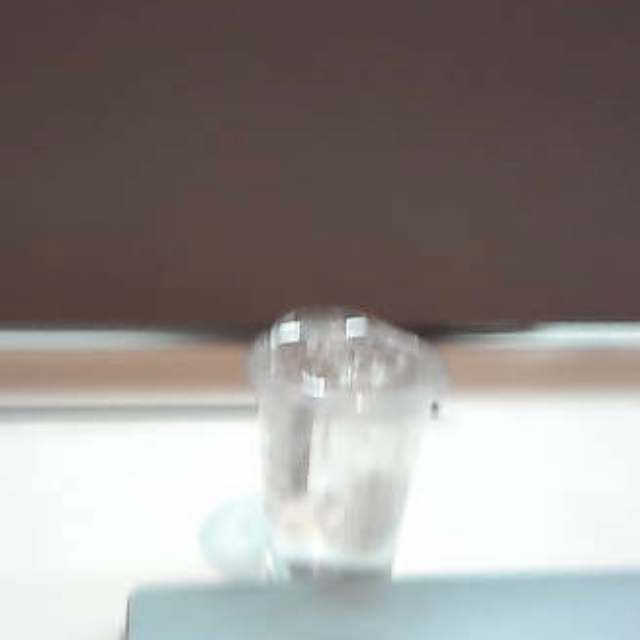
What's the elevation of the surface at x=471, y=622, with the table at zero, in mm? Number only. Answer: 20
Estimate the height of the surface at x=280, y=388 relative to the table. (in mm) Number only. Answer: 116
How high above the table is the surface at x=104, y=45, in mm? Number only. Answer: 241
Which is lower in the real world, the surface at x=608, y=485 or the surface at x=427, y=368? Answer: surface at x=608, y=485
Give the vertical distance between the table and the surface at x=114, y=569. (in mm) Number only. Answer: 0
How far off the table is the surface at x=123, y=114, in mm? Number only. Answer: 194
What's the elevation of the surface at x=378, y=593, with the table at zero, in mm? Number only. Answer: 19
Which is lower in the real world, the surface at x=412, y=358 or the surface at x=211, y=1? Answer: surface at x=412, y=358
